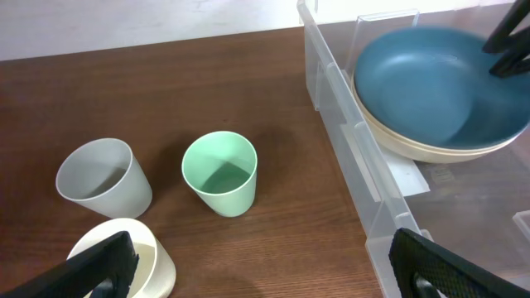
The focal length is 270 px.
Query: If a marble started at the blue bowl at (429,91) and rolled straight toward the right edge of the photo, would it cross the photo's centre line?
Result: No.
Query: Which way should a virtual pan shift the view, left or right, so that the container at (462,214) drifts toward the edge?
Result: Left.
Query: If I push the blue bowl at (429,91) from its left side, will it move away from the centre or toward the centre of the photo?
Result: Away from the centre.
